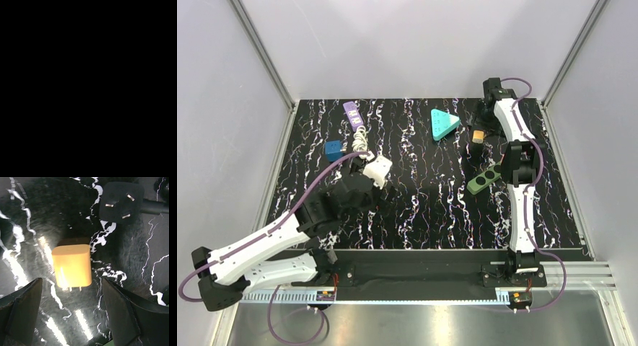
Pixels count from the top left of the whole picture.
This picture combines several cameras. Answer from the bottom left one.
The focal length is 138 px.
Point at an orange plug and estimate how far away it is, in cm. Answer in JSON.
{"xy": [71, 267], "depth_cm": 14.7}
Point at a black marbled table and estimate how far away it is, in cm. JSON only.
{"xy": [30, 219], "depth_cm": 15.5}
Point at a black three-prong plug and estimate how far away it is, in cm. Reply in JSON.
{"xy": [121, 201], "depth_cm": 12.0}
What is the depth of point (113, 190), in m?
0.120
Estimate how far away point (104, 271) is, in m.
0.178
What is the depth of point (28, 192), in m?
0.142
